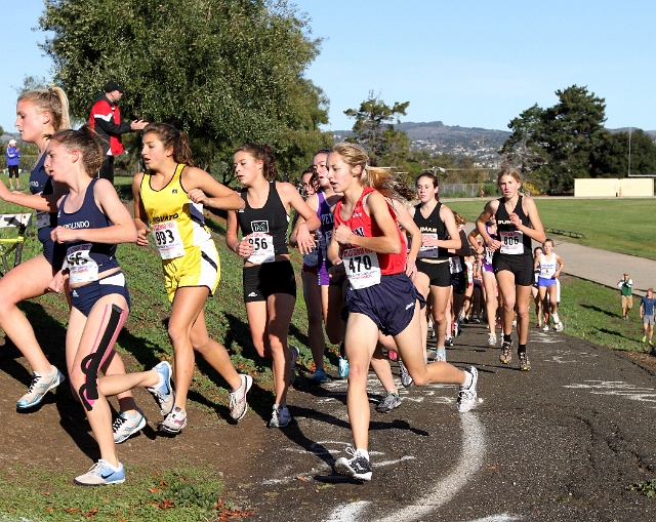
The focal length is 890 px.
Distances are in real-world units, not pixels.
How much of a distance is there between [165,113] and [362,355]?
21660 mm

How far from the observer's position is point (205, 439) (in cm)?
710

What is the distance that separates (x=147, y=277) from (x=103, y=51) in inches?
631

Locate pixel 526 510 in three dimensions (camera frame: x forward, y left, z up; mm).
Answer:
(5176, -1157, -1453)

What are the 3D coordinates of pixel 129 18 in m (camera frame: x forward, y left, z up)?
(26.00, 5.81, 7.09)

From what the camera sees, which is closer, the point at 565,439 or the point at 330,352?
the point at 565,439

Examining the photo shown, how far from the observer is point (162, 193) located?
6758mm

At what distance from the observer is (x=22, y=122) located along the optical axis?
261 inches

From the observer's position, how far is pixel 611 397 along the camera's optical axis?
888 cm

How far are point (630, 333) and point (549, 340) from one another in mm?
7874

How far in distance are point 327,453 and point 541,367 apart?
527 cm

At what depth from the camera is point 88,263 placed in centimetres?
569

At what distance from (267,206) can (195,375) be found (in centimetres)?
214

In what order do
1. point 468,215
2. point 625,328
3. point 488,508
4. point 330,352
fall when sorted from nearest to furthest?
1. point 488,508
2. point 330,352
3. point 625,328
4. point 468,215

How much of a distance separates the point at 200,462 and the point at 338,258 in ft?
5.89

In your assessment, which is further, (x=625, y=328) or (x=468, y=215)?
(x=468, y=215)

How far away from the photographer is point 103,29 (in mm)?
26406

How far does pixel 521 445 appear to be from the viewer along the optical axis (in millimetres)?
6688

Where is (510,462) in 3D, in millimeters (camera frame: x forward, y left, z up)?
(6238, -1286, -1412)

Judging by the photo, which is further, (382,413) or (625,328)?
(625,328)

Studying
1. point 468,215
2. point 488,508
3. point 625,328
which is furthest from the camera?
point 468,215

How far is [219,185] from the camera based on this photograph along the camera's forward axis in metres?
6.72

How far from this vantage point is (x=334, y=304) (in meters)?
9.17
